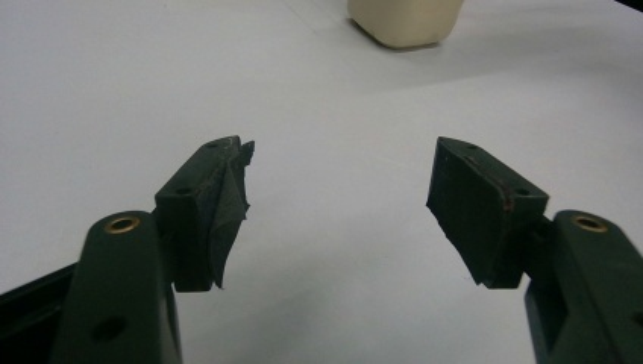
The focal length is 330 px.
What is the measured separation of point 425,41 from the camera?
29.1 centimetres

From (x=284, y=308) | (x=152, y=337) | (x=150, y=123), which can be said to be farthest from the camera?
(x=150, y=123)

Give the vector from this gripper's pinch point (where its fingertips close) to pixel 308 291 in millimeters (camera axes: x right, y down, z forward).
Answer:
(-10, 49, 26)

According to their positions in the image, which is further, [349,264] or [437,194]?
[349,264]

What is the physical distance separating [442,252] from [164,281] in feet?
0.426

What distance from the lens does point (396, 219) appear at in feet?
0.545

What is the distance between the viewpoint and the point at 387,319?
131 millimetres

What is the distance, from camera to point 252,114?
204 mm

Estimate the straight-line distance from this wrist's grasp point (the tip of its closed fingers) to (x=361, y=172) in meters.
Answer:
0.078

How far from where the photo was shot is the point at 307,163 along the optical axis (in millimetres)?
183

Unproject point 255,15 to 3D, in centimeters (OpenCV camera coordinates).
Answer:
(-6.0, -15.0, 29.5)

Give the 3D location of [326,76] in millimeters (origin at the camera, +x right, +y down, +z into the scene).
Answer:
(4, -79, 245)

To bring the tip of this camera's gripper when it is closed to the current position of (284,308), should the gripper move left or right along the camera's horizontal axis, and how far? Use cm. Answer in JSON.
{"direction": "left", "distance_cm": 1.9}

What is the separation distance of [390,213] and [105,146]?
5.96 inches

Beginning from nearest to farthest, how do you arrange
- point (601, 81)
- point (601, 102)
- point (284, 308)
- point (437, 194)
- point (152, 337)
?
point (152, 337) → point (437, 194) → point (284, 308) → point (601, 102) → point (601, 81)

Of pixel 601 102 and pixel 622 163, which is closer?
pixel 622 163

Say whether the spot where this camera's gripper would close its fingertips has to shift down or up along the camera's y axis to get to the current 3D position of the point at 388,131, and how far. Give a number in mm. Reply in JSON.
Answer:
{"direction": "up", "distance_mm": 28}

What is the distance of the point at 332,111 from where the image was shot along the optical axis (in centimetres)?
21.8

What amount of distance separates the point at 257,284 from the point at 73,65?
193mm

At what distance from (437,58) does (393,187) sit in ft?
0.560

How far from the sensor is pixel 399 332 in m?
0.128

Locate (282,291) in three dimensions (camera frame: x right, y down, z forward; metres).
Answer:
(-0.016, 0.044, 0.133)

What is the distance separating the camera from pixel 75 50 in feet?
0.728

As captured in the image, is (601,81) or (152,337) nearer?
(152,337)

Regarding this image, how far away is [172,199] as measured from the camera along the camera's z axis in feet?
0.235

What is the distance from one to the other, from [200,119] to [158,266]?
0.149 m

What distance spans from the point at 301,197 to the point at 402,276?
0.061 meters
